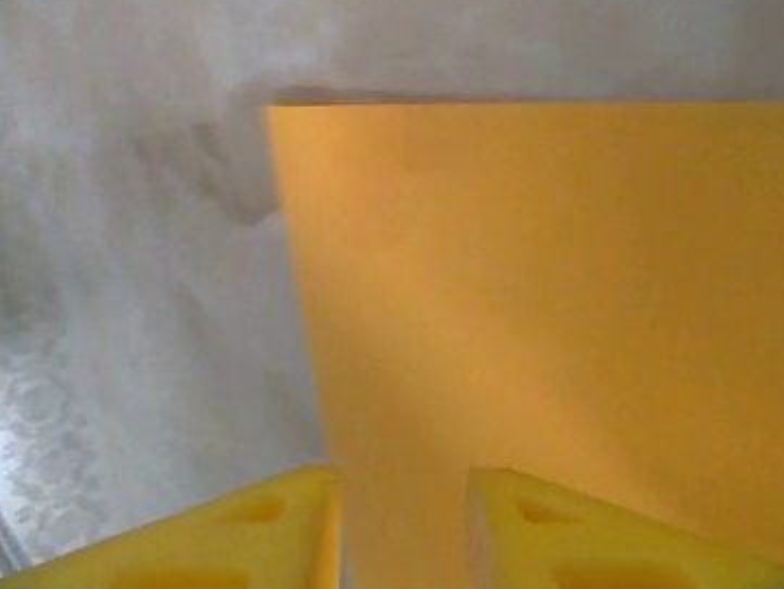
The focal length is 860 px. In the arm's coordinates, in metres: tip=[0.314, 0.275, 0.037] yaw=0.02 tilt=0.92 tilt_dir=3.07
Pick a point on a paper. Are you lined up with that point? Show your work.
Paper: at (596, 298)
Where the gripper would land if it went straight down: (560, 423)
Gap right in the picture: about 0.003 m
Gap up in the picture: about 0.019 m
Picture right, in the arm's axes = (cos(yaw), sin(yaw)) = (cos(0.02), sin(0.02)) = (1.000, 0.020)
Picture up, in the arm's axes = (-sin(yaw), cos(yaw)) = (-0.020, 1.000)
Move = gap right * picture right + gap up * picture up = 0.003 * (1.000, 0.020) + 0.019 * (-0.020, 1.000) = (0.003, 0.019) m
Target = tip + move = (0.314, 0.275) + (0.003, 0.019) = (0.317, 0.294) m
Length of the move = sqrt(0.003^2 + 0.019^2) = 0.019 m
Lined up (within 0.02 m)? 0.019 < 0.02, so yes
